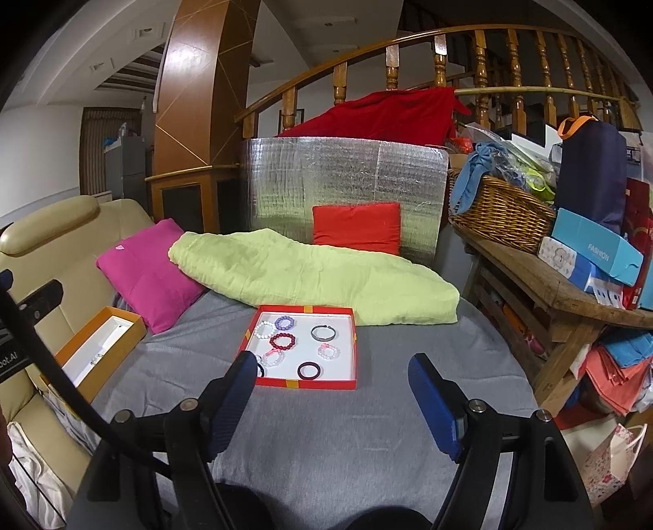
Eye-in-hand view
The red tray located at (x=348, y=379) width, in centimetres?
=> roughly 28.0 centimetres
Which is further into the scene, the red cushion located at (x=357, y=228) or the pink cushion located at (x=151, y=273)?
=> The red cushion sits farther back.
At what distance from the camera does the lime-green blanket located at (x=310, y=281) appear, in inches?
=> The lime-green blanket located at (x=310, y=281) sits about 28.2 inches away.
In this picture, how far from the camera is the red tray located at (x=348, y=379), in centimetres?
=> 50.1 centimetres.
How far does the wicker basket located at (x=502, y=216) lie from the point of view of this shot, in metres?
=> That's 0.661 metres.
